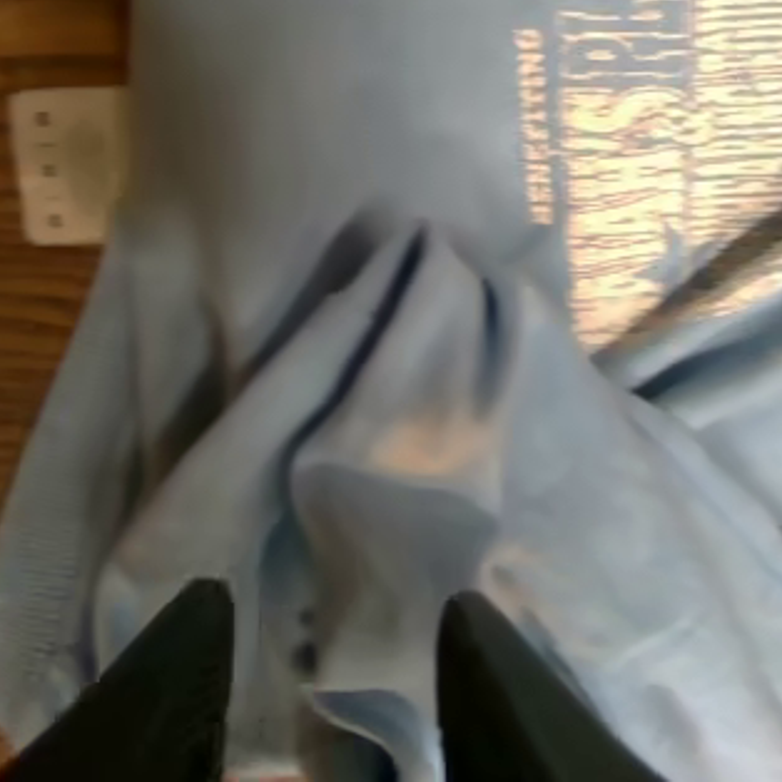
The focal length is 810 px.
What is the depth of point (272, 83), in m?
0.134
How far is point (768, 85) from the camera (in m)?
0.141
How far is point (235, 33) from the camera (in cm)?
13.1
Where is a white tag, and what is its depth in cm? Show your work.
Pixel: (53, 163)
Opposite edges: (67, 88), (67, 245)
Size in pixels = 245 - 88 = 157 px
Actual size: about 2.7 cm
Depth = focal length * actual size / size in pixels = 810 * 2.7 / 157 = 13.9 cm
